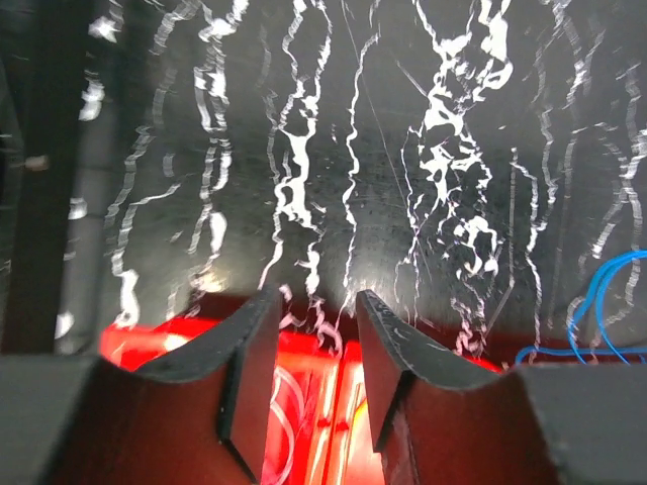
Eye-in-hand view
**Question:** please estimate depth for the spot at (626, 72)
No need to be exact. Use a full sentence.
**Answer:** The distance from the camera to the spot at (626, 72) is 28 centimeters.

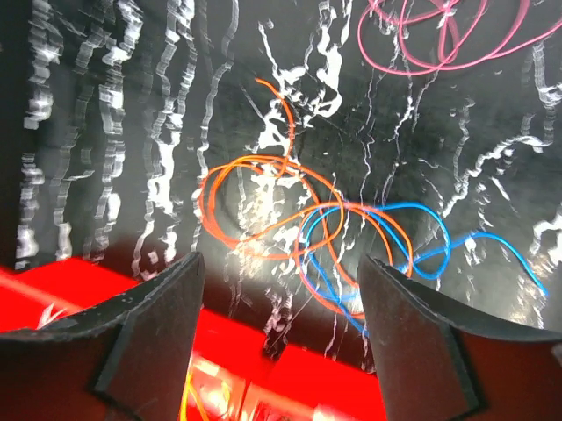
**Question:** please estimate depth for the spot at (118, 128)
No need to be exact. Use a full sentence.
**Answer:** The distance from the camera to the spot at (118, 128) is 32 centimeters.

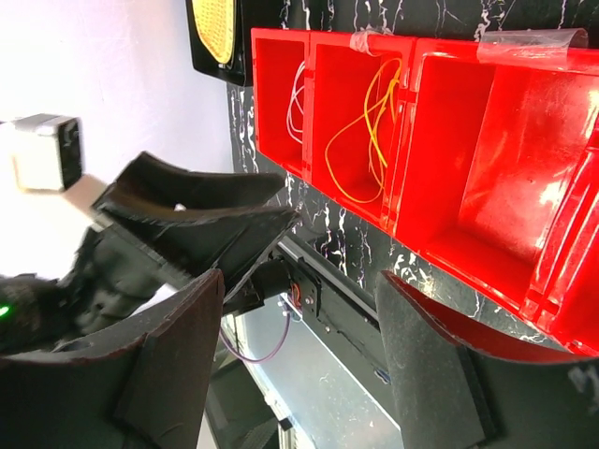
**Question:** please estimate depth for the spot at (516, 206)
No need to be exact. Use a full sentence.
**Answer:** The distance from the camera to the spot at (516, 206) is 28 centimeters.

